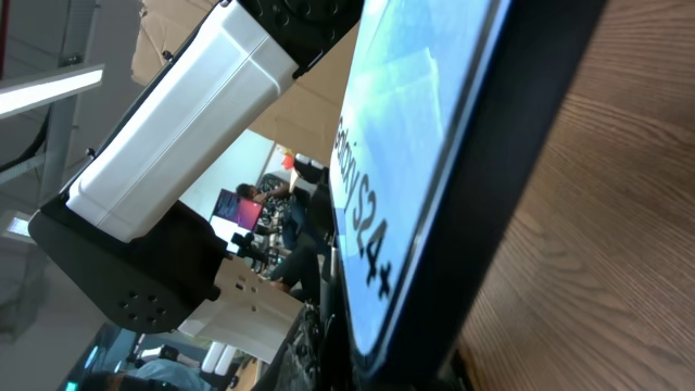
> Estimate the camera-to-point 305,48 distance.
7.9 inches.
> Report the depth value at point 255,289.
12.9 inches.
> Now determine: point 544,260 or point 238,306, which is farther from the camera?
Point 544,260.
